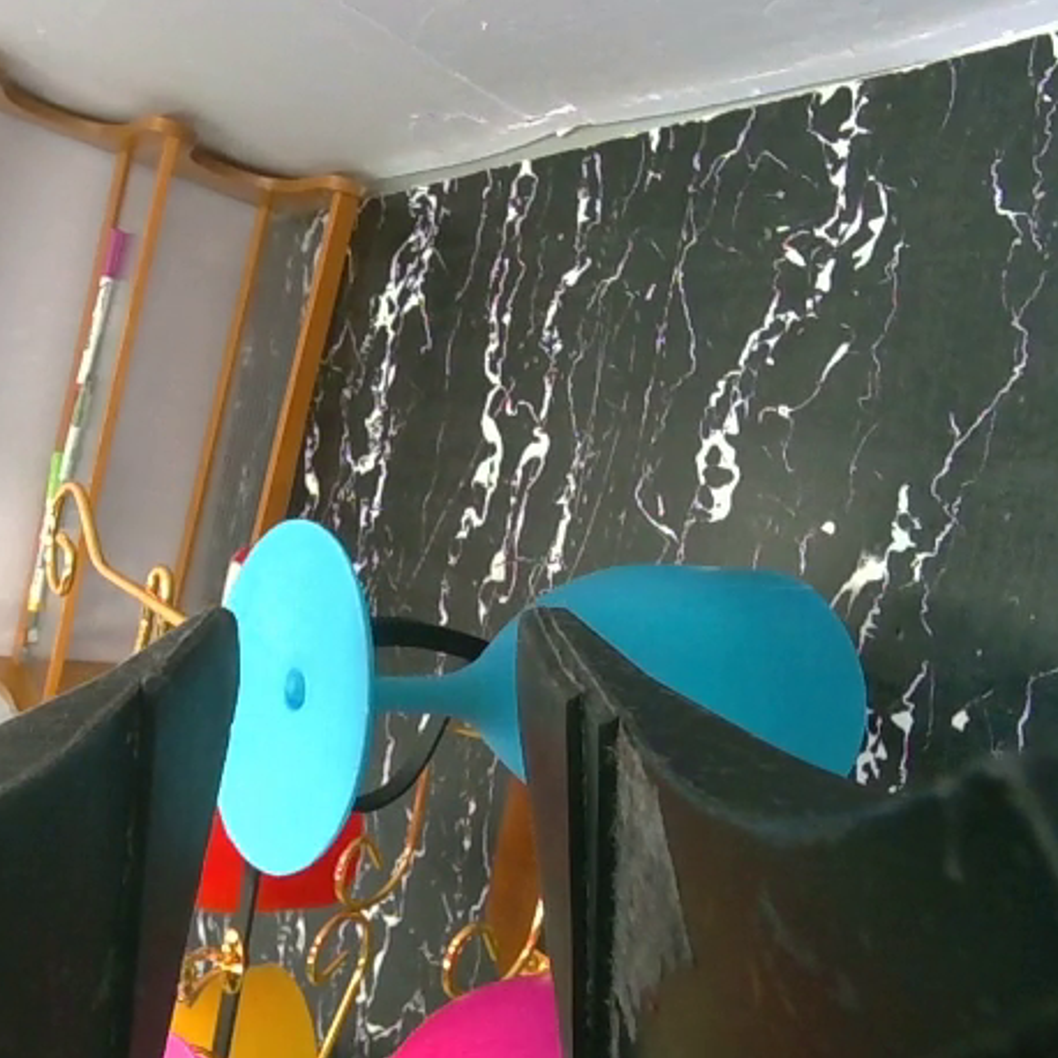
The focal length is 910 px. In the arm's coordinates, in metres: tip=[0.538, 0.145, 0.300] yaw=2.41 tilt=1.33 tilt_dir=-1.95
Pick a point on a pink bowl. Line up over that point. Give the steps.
Pink bowl: at (500, 1024)
Where the gripper would land: (1049, 691)
Error right in the image ≈ -0.108 m
Error up in the image ≈ -0.098 m
Image right, in the arm's axes = (cos(yaw), sin(yaw)) = (cos(2.41), sin(2.41)) = (-0.744, 0.668)
Image up, in the arm's axes = (-sin(yaw), cos(yaw)) = (-0.668, -0.744)
Move = error right × image right + error up × image up = -0.108 × (-0.744, 0.668) + (-0.098) × (-0.668, -0.744) = (0.146, 0.001) m
Goal = tip + move = (0.538, 0.145) + (0.146, 0.001) = (0.684, 0.146) m
Distance to move = √(0.146² + 0.001²) = 0.146 m
Lined up already (within 0.02 m)? 0.146 ≥ 0.02, so no
